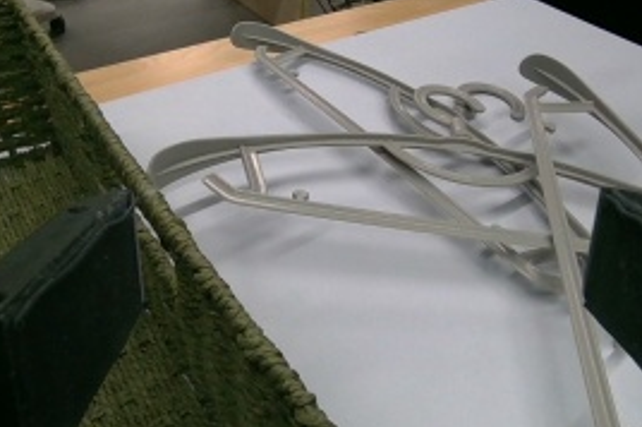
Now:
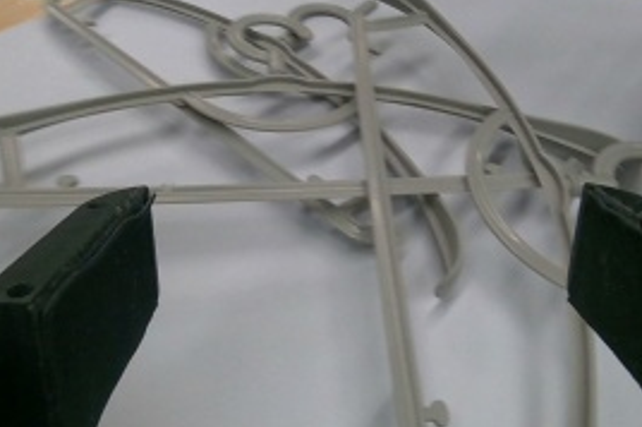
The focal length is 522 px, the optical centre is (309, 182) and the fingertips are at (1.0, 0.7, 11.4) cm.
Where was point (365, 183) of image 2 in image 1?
[550, 236]
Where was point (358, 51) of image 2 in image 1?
[535, 126]
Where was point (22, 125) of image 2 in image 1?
[258, 146]
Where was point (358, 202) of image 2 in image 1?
[540, 253]
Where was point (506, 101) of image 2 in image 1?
out of view
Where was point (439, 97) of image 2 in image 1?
[605, 176]
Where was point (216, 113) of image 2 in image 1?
[412, 161]
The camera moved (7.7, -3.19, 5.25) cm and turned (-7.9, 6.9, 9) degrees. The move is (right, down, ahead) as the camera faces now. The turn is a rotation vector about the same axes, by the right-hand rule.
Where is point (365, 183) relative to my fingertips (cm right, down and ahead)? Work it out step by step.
Match in image 1: (550, 236)
Lens distortion: small
With the camera's turn undone = (550, 236) rotated by (7.9, -6.9, -9) degrees = (477, 131)
Shift in x = 477 - 365 = 112 px
Pixels from centre = 477 - 309 = 168 px
Depth = (focal length * move right - pixels from centre * move ahead) / shift = (522 * 7.7 - 168 * 5.25) / 112 = (4019.4 - 882) / 112 = 3137.4 / 112 = 28.0 cm
Right of the camera = (x - centre x) * depth / focal length = (365 - 309) * 28.0 / 522 = 3.0 cm
Down from the camera = (y - centre y) * depth / focal length = (183 - 182) * 28.0 / 522 = 0.1 cm
Offset = (right, down, depth) - fingertips = (3.0, 0.1, 28.0) - (1.0, 0.7, 11.4) = (2.0, -0.6, 16.6) cm
Would closing now pinch that exact spot? no
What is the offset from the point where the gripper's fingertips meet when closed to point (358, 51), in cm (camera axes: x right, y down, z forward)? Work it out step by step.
Match in image 1: (535, 126)
Lens distortion: small
With the camera's turn undone = (535, 126) rotated by (7.9, -6.9, -9) degrees = (452, 26)
Shift in x = 452 - 358 = 94 px
Pixels from centre = 452 - 309 = 143 px
Depth = (focal length * move right - pixels from centre * move ahead) / shift = (522 * 7.7 - 143 * 5.25) / 94 = (4019.4 - 750.75) / 94 = 3268.65 / 94 = 34.8 cm
Right of the camera = (x - centre x) * depth / focal length = (358 - 309) * 34.8 / 522 = 3.3 cm
Down from the camera = (y - centre y) * depth / focal length = (51 - 182) * 34.8 / 522 = -8.7 cm
Offset = (right, down, depth) - fingertips = (3.3, -8.7, 34.8) - (1.0, 0.7, 11.4) = (2.3, -9.4, 23.4) cm
Would closing now pinch that exact spot? no
